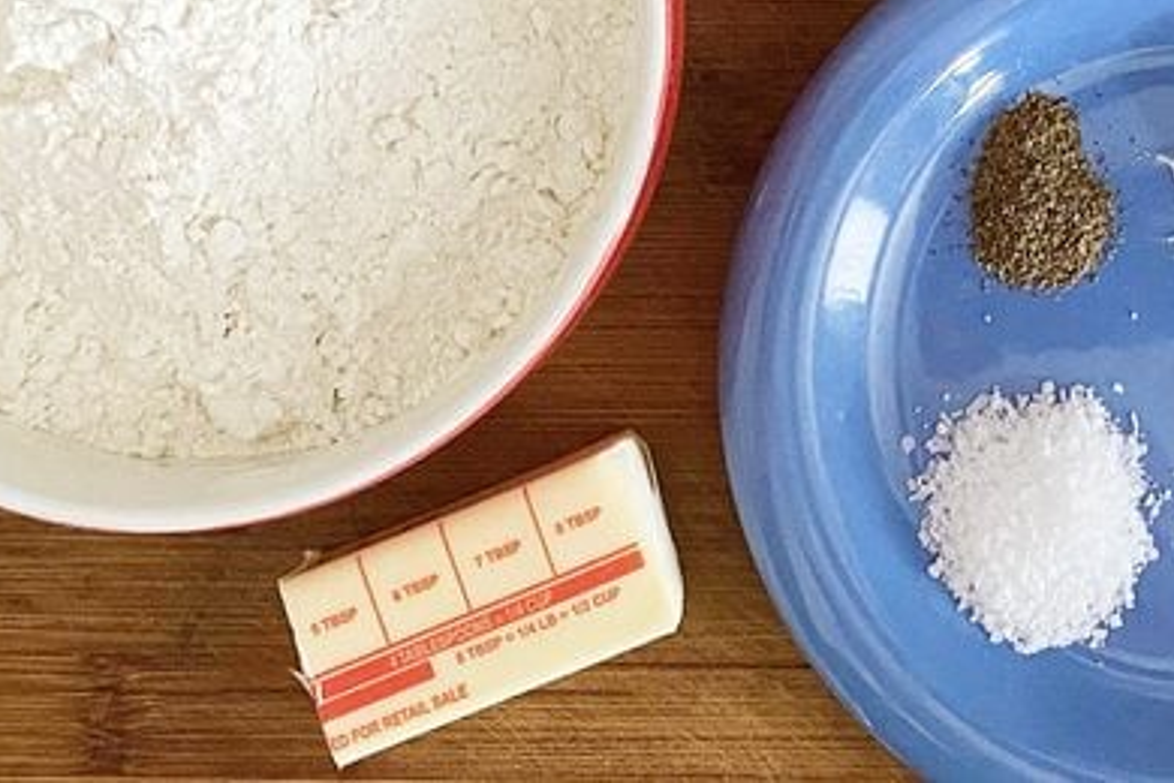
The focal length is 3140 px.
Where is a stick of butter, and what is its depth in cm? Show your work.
Pixel: (486, 600)
Opposite edges: (302, 682), (663, 519)
Apparent span = sqrt((663 - 302)^2 + (682 - 519)^2) = 396 px
Actual span ≈ 6.5 cm
Distance from the camera = focal length * actual span / apparent span = 3140 * 6.5 / 396 = 51.5 cm
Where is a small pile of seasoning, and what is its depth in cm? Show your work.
Pixel: (1037, 516)
Opposite edges: (1009, 399), (1067, 642)
Apparent span = sqrt((1067 - 1009)^2 + (642 - 399)^2) = 250 px
Actual span ≈ 4.1 cm
Distance from the camera = focal length * actual span / apparent span = 3140 * 4.1 / 250 = 51.5 cm
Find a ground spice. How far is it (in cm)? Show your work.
Pixel: (1040, 200)
Opposite edges: (1031, 94), (1046, 287)
Apparent span = sqrt((1046 - 1031)^2 + (287 - 94)^2) = 194 px
Actual span ≈ 3.2 cm
Distance from the camera = focal length * actual span / apparent span = 3140 * 3.2 / 194 = 51.8 cm
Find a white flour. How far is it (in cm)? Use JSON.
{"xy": [224, 46], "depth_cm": 48.8}
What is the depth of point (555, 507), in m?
0.511
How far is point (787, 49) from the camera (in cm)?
53.7
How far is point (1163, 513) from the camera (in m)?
0.531
